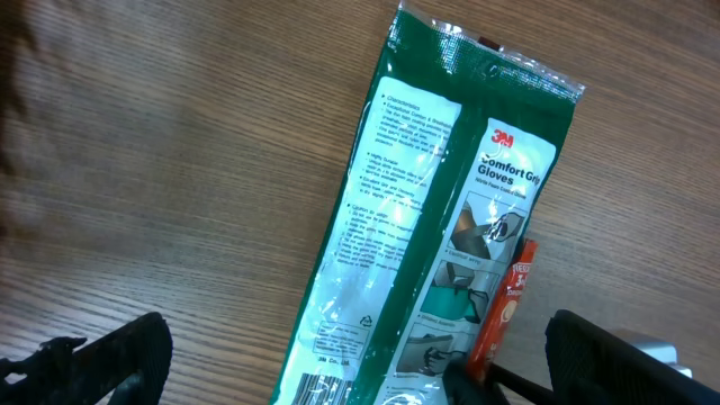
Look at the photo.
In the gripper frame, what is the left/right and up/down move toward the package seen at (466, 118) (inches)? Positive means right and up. [2.6, 0.8]
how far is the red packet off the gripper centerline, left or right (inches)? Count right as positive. 4.1
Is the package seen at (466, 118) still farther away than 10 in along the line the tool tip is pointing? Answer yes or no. No
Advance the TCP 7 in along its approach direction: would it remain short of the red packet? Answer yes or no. No
